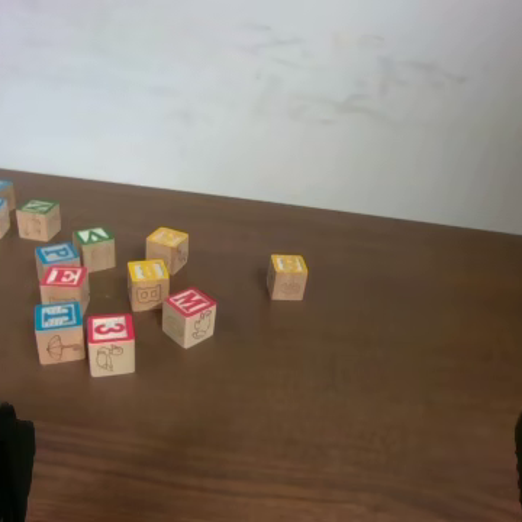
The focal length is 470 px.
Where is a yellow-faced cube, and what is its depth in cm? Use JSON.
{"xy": [167, 241], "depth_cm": 43.9}
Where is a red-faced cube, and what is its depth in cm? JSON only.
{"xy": [64, 283], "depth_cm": 36.5}
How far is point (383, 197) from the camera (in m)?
0.620
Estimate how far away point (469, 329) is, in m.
0.432
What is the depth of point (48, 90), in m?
0.561
